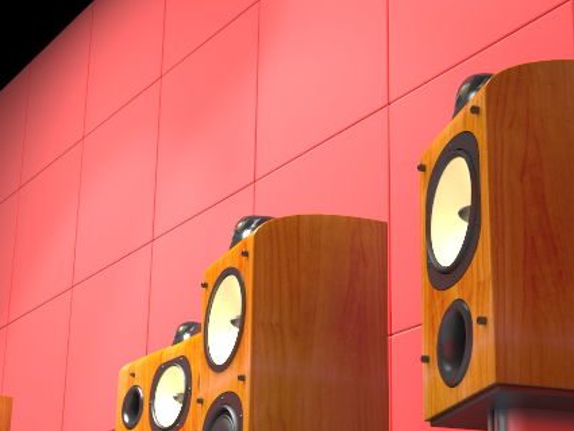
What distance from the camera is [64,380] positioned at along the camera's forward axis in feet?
11.7

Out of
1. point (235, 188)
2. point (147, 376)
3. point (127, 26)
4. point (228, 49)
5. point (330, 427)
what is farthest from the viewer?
point (127, 26)

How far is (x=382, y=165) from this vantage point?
2.48m

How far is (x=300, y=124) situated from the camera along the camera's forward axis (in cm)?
279

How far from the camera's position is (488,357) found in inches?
49.5

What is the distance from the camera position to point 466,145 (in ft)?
4.57

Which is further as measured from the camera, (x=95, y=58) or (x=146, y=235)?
(x=95, y=58)

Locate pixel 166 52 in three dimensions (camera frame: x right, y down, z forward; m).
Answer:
(-0.34, -0.46, 3.47)

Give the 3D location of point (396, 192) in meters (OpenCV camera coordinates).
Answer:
(0.22, -0.05, 2.42)

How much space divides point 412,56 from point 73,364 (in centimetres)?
156

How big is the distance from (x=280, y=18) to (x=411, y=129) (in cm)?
68

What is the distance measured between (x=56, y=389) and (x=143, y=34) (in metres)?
1.10

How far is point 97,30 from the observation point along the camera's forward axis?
12.9 feet

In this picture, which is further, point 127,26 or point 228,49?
point 127,26

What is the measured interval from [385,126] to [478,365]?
50.2 inches

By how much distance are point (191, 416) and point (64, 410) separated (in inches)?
46.5

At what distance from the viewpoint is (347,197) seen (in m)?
2.56

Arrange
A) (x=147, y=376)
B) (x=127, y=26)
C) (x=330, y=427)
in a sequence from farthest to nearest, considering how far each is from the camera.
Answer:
(x=127, y=26)
(x=147, y=376)
(x=330, y=427)

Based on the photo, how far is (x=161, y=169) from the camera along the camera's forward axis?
10.9ft

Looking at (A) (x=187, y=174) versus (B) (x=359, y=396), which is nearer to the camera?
(B) (x=359, y=396)

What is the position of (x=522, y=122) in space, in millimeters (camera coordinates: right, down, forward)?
(264, -104, 1360)

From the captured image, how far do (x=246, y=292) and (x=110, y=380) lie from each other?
5.35 feet

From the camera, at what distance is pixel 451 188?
1.45 m
